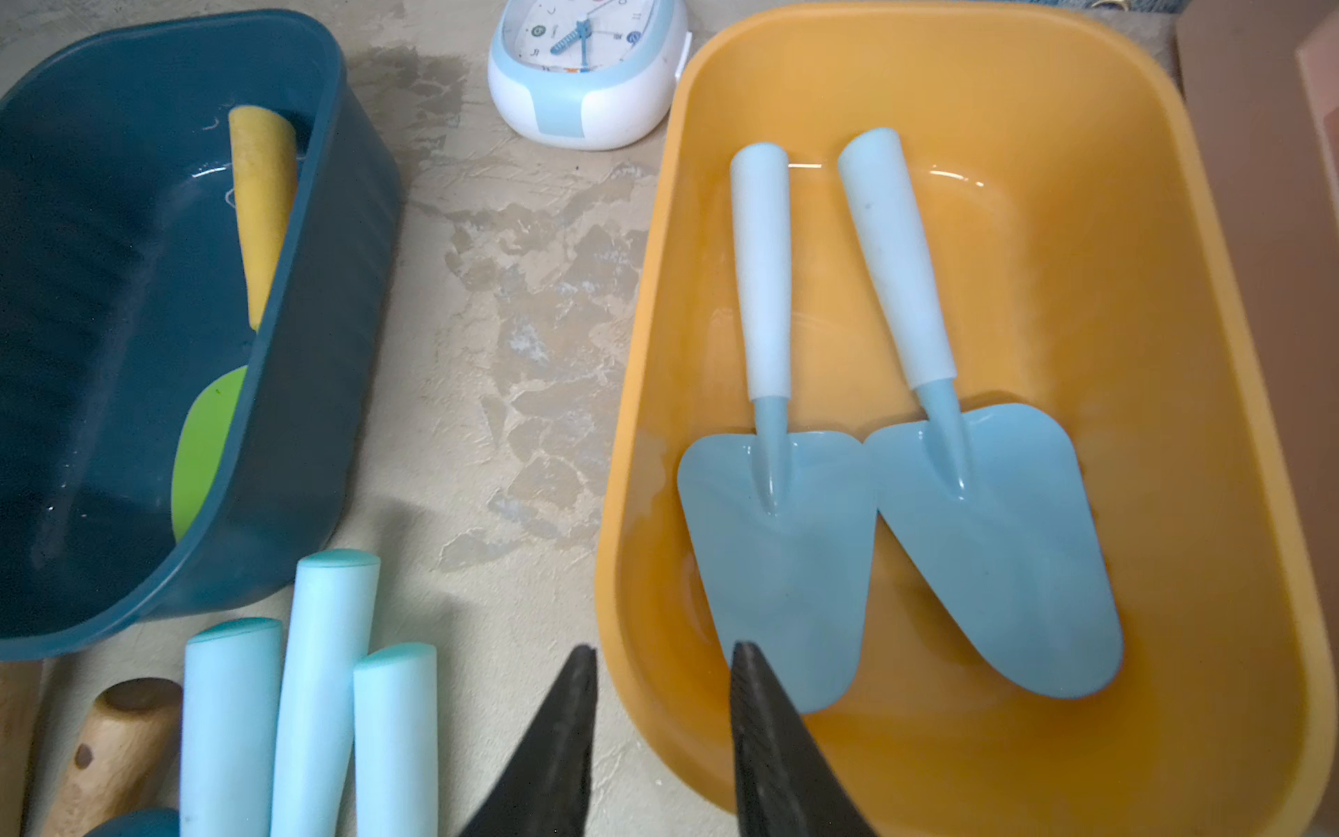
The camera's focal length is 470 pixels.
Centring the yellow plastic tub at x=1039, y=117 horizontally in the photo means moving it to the left.
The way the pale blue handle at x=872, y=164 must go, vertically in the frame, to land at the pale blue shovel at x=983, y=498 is down.
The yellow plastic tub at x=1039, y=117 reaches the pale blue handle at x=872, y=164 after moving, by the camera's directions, 64 millimeters to the left, 14 millimeters down and 8 millimeters forward.
